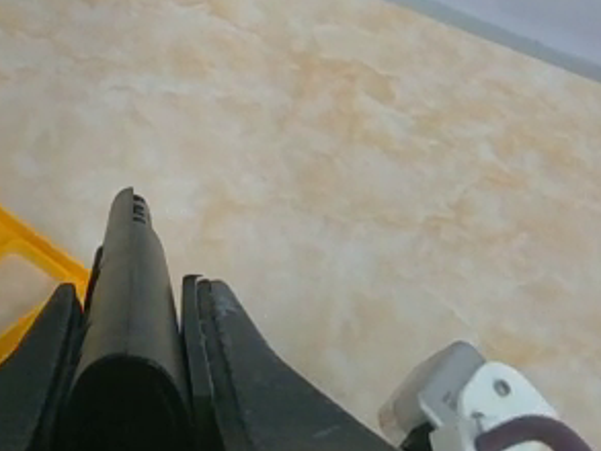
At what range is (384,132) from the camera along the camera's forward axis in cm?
60.9

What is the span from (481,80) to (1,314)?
39.4 centimetres

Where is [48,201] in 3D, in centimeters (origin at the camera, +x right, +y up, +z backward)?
(-14.1, 1.3, -47.9)

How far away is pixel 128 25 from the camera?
554 millimetres

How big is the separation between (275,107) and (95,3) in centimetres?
13.4

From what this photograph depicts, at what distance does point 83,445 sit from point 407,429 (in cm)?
23.1

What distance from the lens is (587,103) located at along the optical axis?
709 millimetres

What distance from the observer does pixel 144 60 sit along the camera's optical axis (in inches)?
21.56

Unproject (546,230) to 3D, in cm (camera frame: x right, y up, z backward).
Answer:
(16.1, -0.3, -63.3)

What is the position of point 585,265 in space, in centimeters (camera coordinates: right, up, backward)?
(18.6, -2.6, -63.4)

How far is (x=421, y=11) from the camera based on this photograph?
676mm

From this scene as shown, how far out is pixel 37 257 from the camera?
0.456 metres

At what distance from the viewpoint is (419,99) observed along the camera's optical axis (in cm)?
63.6

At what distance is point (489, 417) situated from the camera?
317 mm

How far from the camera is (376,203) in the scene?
0.579 meters

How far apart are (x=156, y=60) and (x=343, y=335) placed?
0.204m
